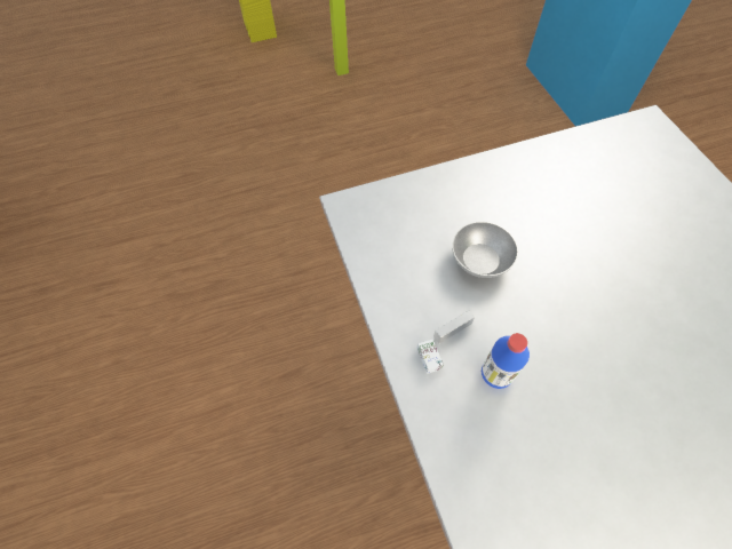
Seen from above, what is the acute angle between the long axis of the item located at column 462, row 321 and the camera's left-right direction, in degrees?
Approx. 31°.
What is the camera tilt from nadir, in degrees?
Approx. 31°.
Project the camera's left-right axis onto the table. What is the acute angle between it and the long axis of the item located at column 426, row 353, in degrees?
Approx. 73°.
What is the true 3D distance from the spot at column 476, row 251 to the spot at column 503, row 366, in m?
Approx. 0.320 metres.
